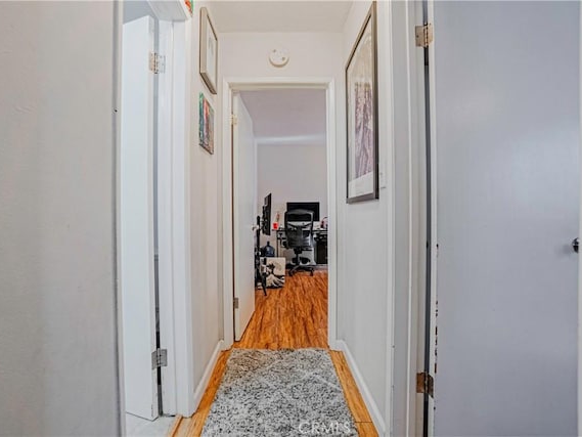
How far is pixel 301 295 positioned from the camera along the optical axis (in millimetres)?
4052

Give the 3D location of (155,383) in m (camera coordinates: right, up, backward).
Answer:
(-0.66, -0.80, -1.53)

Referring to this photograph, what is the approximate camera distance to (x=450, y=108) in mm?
1216

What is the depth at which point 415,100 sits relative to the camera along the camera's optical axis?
128 cm

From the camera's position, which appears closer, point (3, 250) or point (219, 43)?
point (3, 250)

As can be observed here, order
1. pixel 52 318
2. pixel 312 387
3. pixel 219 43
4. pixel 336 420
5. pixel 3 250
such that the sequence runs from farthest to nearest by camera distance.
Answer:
pixel 219 43 → pixel 312 387 → pixel 336 420 → pixel 52 318 → pixel 3 250

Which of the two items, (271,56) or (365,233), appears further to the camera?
(271,56)

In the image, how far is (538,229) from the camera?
1244 mm

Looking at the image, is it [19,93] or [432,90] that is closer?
[19,93]

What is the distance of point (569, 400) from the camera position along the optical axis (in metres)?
1.25

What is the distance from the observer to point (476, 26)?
3.95 feet

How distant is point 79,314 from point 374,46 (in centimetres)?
158

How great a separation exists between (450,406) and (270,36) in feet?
8.07

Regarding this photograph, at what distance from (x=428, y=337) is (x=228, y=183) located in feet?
5.44

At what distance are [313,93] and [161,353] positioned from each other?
313cm

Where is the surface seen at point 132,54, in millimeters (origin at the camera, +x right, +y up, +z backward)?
(-757, 779, -1497)

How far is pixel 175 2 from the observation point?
4.61 feet

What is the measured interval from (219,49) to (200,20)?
0.61 meters

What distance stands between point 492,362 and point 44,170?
60.7 inches

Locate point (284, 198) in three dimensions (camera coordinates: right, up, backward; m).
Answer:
(-0.14, 0.42, -6.52)

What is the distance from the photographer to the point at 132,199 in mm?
1484

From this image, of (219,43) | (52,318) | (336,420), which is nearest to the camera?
(52,318)

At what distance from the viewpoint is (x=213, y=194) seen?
215cm
